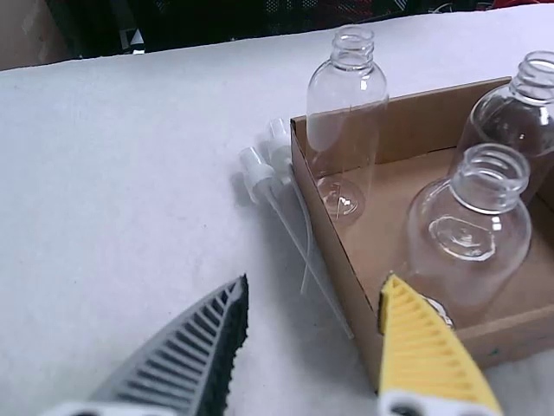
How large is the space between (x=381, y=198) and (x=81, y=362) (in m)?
0.194

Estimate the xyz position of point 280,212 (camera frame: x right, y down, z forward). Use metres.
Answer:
(0.007, 0.005, 0.245)

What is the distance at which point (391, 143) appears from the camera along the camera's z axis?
0.255m

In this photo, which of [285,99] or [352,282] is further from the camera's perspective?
[285,99]

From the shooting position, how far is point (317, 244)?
0.231 m

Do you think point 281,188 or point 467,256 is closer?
point 467,256

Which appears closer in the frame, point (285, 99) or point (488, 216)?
point (488, 216)

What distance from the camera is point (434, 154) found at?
27.0cm

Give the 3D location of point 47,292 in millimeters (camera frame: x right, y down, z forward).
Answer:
(-125, 50, 223)

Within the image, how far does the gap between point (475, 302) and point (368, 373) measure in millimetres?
65

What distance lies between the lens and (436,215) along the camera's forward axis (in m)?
0.137

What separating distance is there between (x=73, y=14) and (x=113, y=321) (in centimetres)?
105.8

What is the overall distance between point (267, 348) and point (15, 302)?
5.64 inches

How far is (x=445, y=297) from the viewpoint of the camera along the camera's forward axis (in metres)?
0.156

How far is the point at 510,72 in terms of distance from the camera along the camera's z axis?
336 millimetres

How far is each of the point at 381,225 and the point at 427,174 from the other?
0.053 m

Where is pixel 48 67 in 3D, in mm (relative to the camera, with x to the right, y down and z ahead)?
(-197, -123, 354)

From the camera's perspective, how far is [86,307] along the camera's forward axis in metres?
0.217

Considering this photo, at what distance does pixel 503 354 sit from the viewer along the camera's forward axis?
176 millimetres

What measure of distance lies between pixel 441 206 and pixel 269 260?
11.8 cm

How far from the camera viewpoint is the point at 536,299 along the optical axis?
0.681ft

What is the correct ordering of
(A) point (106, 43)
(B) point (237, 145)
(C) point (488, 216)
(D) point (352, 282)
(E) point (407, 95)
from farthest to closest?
(A) point (106, 43), (B) point (237, 145), (E) point (407, 95), (D) point (352, 282), (C) point (488, 216)

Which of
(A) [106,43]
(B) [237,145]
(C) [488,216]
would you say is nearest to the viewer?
(C) [488,216]
